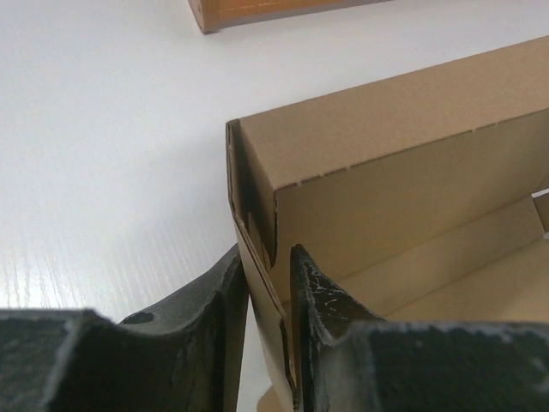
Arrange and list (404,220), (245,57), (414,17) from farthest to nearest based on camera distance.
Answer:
(414,17)
(245,57)
(404,220)

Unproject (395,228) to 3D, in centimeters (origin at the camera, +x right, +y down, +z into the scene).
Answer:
(6.5, 1.2, 19.6)

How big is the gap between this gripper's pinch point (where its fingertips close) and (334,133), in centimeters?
5.5

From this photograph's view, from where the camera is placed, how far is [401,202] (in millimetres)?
175

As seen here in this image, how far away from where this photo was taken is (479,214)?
22.8 cm

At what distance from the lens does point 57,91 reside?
255 mm

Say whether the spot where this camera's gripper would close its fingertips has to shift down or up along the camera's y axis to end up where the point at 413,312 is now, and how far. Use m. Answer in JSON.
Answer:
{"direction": "down", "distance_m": 0.045}

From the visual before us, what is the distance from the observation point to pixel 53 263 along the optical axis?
8.30 inches

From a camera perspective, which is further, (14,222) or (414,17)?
(414,17)

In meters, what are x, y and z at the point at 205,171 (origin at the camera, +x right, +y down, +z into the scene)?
(-0.045, -0.023, 0.244)

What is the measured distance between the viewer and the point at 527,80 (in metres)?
0.127

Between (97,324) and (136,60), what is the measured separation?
0.275 metres

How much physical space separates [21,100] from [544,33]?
0.438 m

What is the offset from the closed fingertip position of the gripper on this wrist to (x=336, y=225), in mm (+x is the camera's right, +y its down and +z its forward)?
(30, -9, 20)

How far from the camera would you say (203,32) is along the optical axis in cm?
28.5

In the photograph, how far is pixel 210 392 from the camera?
7.5 cm

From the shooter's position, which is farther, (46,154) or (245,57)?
(245,57)

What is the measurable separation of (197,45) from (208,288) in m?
0.240

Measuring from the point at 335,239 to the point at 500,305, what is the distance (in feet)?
0.423

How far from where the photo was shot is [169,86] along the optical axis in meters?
0.267

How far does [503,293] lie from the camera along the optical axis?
228 millimetres

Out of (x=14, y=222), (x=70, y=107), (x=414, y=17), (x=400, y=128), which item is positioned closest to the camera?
(x=400, y=128)

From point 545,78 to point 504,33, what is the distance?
0.847 feet

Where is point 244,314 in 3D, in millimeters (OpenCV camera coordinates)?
(-10, 39, 132)

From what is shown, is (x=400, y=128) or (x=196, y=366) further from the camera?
(x=400, y=128)

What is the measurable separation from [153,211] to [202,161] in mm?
45

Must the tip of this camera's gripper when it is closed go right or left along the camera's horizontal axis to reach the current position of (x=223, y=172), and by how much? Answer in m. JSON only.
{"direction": "left", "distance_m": 0.032}
